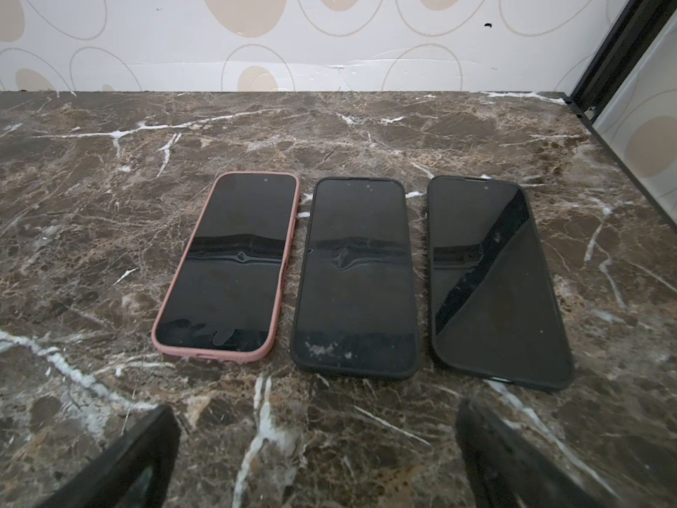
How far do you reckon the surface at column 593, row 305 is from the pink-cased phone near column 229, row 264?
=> Around 23.6 cm.
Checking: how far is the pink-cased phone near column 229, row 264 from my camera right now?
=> Around 19.2 cm.
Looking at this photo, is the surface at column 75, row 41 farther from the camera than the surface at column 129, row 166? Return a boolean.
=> True
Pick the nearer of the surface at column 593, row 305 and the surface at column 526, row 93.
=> The surface at column 593, row 305.
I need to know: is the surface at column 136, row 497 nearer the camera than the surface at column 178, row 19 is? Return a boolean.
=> True
